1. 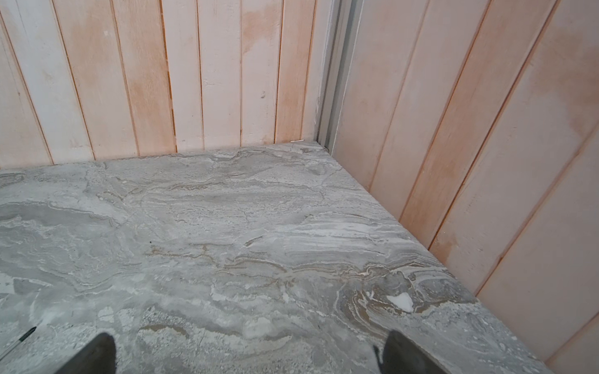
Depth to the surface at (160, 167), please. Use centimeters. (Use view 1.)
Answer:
38.5
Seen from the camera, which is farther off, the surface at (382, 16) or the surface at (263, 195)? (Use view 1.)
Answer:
surface at (382, 16)
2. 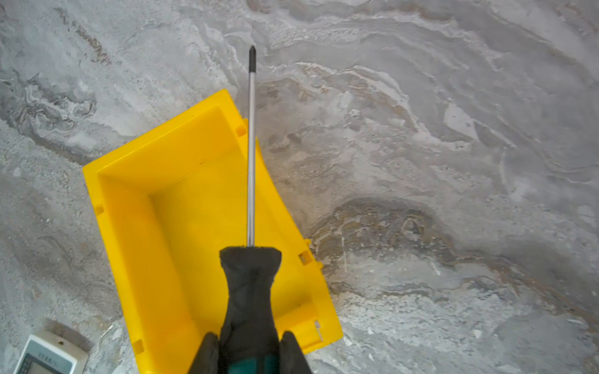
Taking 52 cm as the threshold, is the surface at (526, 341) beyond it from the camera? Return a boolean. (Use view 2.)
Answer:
false
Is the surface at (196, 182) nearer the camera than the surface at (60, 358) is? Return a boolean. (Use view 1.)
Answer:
false
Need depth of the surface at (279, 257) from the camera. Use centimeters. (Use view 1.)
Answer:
27.9
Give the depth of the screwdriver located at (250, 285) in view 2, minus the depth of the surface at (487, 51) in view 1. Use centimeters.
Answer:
-22.1
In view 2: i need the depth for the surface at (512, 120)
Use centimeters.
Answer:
27.2
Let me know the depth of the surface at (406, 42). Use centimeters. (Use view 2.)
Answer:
28.9
